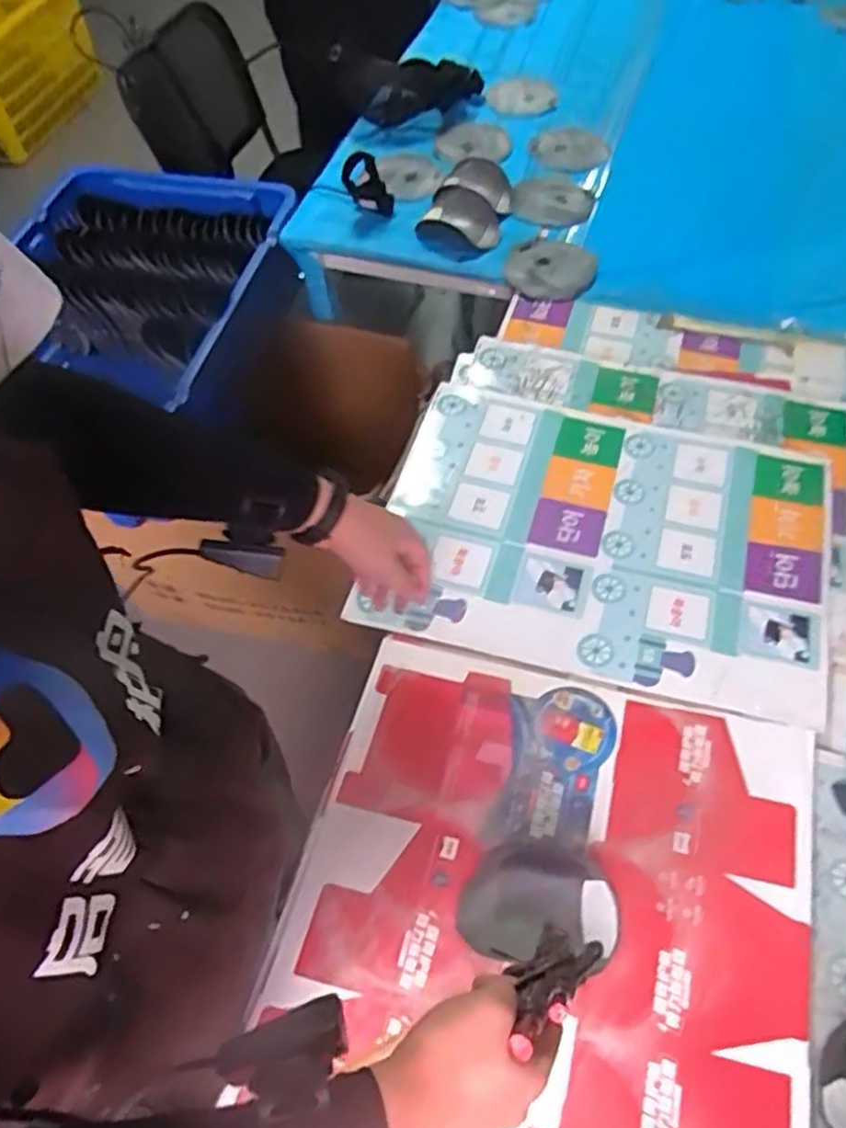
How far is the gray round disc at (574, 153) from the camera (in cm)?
134.8
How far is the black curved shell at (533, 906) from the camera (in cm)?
64.5
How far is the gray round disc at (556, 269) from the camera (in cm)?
115.1
